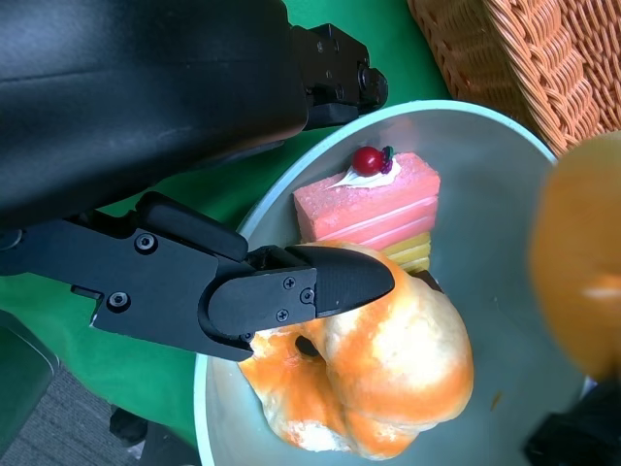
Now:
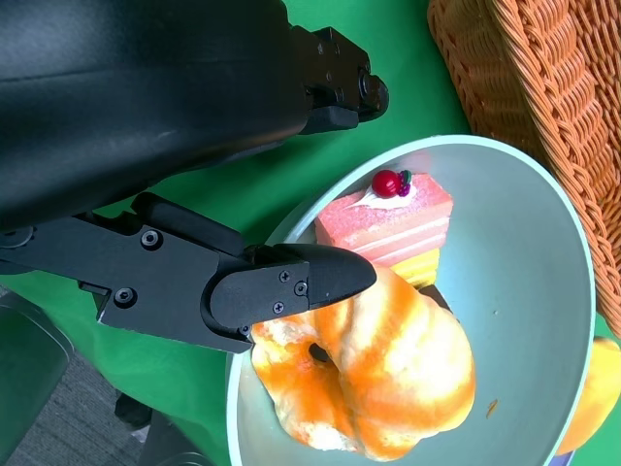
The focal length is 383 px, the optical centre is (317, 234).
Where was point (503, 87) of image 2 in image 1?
[487, 61]
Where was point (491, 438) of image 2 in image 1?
[497, 431]
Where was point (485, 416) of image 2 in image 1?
[489, 409]
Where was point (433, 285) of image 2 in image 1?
[426, 271]
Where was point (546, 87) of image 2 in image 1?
[532, 53]
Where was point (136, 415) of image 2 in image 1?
[131, 429]
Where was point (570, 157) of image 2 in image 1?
[561, 128]
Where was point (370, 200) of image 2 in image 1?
[351, 179]
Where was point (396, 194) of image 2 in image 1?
[378, 172]
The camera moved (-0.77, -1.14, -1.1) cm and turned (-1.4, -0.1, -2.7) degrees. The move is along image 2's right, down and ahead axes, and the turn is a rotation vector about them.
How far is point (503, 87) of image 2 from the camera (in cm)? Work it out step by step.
In image 1: (487, 61)
Lens distortion: small
With the camera's turn undone = (487, 61) rotated by (1.4, 0.1, 2.7) degrees = (498, 58)
Disparity in y = 58 − 87 = -29 px
Pixels from centre = 58 − 234 = -176 px
Depth = (focal length × move down − pixels from centre × move ahead) ÷ disparity = (383 × (-1.14) − (-176) × (-1.1)) ÷ (-29) = (-436.62 − 193.6) ÷ (-29) = -630.22 ÷ (-29) = 21.7 cm
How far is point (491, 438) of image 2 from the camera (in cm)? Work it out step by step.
In image 1: (497, 431)
Lens distortion: small
With the camera's turn undone = (497, 431) rotated by (1.4, 0.1, 2.7) degrees = (486, 428)
Disparity in y = 428 − 438 = -10 px
Pixels from centre = 428 − 234 = 194 px
Depth = (focal length × move down − pixels from centre × move ahead) ÷ disparity = (383 × (-1.14) − 194 × (-1.1)) ÷ (-10) = (-436.62 − (-213.4)) ÷ (-10) = -223.22 ÷ (-10) = 22.3 cm
